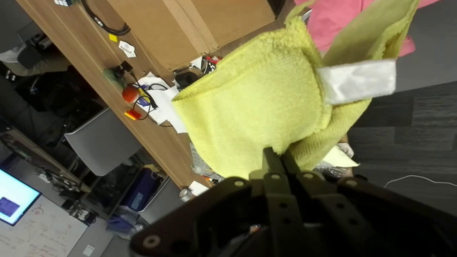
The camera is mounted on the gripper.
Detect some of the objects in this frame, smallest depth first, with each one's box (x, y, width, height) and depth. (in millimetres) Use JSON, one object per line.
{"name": "white paper", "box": [317, 59, 79, 46], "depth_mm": 143}
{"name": "pink cloth", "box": [295, 0, 144, 56], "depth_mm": 397}
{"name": "cardboard box", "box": [108, 0, 175, 70], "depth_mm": 637}
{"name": "white paper", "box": [191, 57, 11, 13], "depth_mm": 1019}
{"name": "black cable", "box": [81, 0, 50, 36], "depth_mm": 1036}
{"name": "white paper", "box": [323, 146, 37, 21], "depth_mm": 1090}
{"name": "white paper", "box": [119, 41, 17, 17], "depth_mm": 1114}
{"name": "white paper", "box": [137, 72, 33, 53], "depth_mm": 1201}
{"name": "white paper", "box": [147, 86, 40, 47], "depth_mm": 1242}
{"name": "gray chair", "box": [65, 109, 77, 67], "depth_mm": 1609}
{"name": "gray chair", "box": [139, 177, 46, 46], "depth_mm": 1988}
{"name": "monitor", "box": [0, 170, 40, 56], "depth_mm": 2619}
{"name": "whiteboard", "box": [0, 196, 87, 61], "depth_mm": 3092}

